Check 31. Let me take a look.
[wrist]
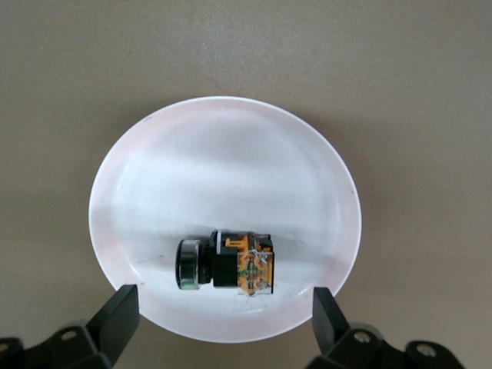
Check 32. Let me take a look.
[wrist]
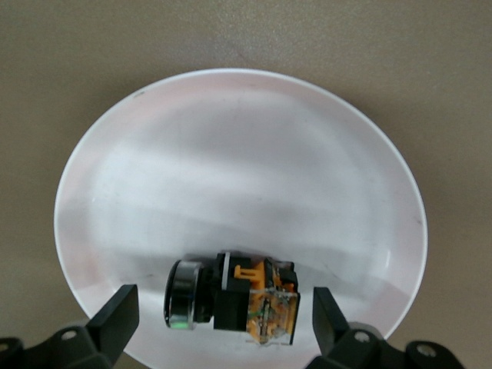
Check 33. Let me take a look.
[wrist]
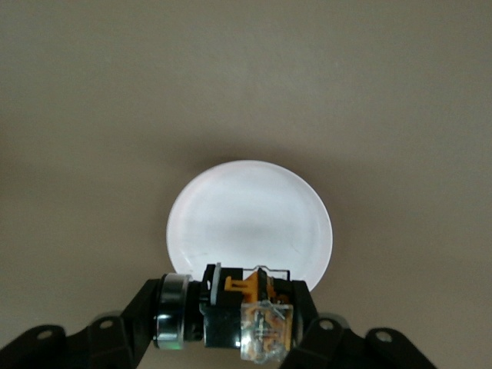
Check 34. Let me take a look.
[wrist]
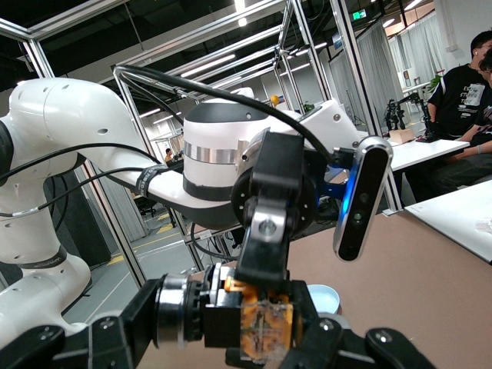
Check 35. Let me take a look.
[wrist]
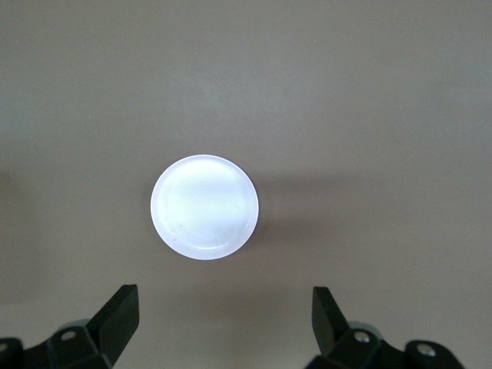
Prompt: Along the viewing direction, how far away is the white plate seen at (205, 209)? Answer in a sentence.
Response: I'd estimate 52.6 cm.

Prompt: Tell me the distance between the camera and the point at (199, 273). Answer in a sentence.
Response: The point at (199, 273) sits about 54.8 cm away.

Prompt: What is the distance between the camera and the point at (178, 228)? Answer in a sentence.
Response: I'd say 53.0 cm.

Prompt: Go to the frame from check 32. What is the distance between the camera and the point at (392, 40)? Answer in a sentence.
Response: That's 12.9 cm.

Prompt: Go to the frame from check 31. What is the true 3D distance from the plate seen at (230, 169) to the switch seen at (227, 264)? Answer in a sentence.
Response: I get 6.4 cm.

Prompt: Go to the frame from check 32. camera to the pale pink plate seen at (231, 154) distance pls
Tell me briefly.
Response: Roughly 14.7 cm.

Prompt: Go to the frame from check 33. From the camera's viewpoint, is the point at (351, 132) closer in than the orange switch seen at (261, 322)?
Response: no

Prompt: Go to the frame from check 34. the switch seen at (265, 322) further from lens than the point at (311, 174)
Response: no

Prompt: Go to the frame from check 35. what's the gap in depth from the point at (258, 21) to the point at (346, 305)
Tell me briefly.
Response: Something like 7.7 cm.

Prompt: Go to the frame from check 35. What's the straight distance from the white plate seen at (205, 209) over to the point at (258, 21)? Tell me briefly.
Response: roughly 32.5 cm

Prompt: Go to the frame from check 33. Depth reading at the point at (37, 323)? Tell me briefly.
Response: Approximately 39.1 cm.

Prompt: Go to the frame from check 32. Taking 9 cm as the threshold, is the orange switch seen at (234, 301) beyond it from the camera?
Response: yes

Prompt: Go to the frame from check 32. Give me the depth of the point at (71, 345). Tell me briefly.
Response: 9.8 cm.

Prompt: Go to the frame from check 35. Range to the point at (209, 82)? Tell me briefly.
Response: Depth: 49.6 cm.

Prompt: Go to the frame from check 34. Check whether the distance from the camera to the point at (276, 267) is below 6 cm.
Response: no

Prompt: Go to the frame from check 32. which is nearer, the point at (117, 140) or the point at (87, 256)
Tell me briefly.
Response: The point at (117, 140), by the look of it.

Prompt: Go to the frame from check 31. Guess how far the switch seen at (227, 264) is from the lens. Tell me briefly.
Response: About 19.8 cm.

